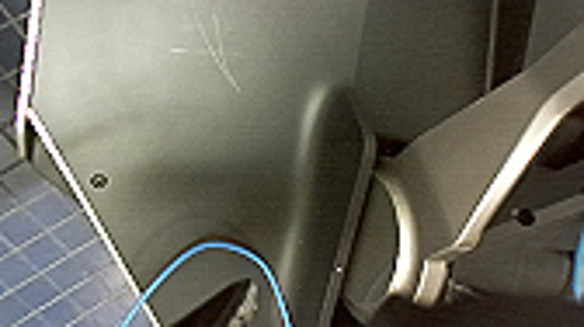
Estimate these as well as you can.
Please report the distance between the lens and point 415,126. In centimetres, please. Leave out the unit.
31.7

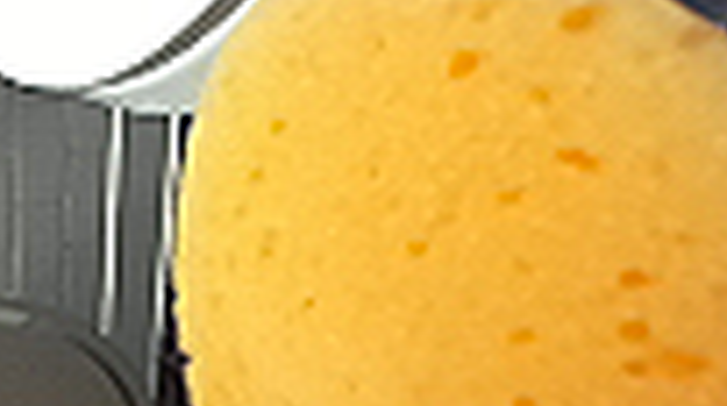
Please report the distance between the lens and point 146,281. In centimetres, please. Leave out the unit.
108.6

